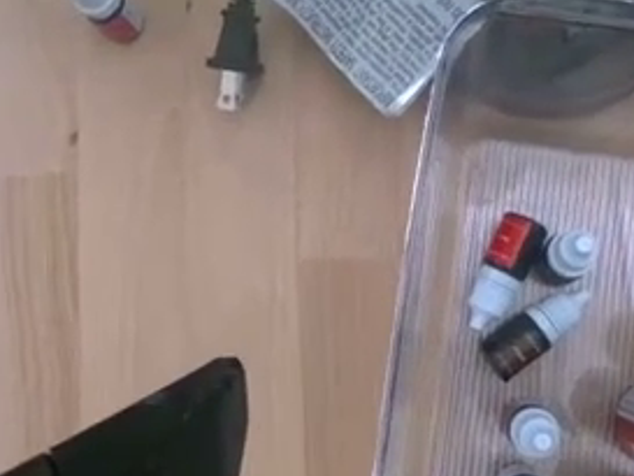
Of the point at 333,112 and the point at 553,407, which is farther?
the point at 333,112

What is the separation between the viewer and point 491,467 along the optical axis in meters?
0.30

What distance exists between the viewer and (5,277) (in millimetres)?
341

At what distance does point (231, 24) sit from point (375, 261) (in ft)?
0.37

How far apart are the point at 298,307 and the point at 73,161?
0.386 ft

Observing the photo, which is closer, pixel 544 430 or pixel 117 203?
pixel 544 430

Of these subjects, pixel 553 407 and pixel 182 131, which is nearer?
pixel 553 407

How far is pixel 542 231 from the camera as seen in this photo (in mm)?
292

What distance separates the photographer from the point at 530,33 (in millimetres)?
285

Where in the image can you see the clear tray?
(444,168)

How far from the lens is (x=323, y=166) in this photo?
1.076ft

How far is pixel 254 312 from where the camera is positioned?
32.4 cm

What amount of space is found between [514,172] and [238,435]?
0.786 ft

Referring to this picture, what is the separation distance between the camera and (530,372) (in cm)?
30.5

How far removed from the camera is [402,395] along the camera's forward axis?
0.31 m

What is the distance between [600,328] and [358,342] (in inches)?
4.00

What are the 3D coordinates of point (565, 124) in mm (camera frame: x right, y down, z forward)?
(106, -49, 315)

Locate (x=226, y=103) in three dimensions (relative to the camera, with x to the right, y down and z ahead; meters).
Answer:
(-0.037, -0.057, 0.330)
